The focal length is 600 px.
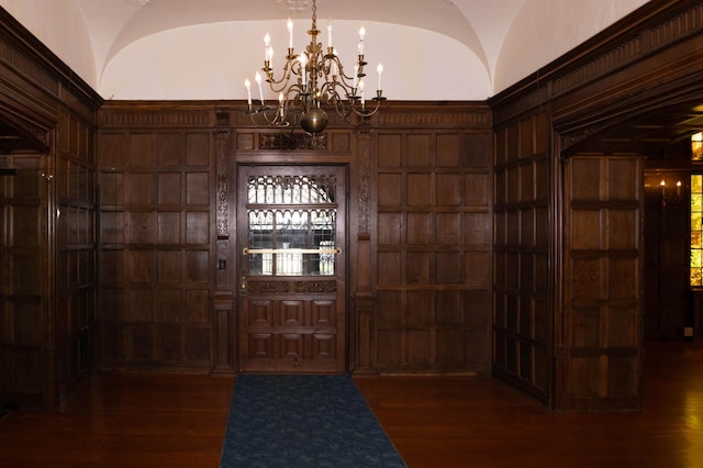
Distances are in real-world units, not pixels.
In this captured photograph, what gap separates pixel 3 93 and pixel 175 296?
2.95 m

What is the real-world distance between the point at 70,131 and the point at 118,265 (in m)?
1.58

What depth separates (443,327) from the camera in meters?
6.65

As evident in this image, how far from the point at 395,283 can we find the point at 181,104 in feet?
9.97

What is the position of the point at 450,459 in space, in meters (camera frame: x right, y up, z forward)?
(0.68, -1.54, 4.10)

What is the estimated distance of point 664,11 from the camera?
364 cm

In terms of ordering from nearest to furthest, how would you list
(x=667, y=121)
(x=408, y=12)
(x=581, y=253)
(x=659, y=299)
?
(x=667, y=121), (x=581, y=253), (x=408, y=12), (x=659, y=299)

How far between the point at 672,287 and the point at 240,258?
664 cm

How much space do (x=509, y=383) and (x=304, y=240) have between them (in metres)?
2.66

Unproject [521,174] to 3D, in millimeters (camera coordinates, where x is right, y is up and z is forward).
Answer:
(1667, 588, 5895)

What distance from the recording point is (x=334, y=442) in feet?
14.5

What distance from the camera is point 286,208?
6.70 m

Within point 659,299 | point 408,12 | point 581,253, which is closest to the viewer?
point 581,253

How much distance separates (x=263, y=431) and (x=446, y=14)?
438 cm

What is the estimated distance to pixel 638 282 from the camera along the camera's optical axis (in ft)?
17.0

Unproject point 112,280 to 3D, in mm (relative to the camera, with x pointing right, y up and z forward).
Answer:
(-2600, -508, 6531)

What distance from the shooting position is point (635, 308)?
518 cm

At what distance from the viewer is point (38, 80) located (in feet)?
15.9

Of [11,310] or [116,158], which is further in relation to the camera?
[116,158]

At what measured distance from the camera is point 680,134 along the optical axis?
480 centimetres

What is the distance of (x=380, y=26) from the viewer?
6.66 m

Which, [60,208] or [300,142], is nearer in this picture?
[60,208]

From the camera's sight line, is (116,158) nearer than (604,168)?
No
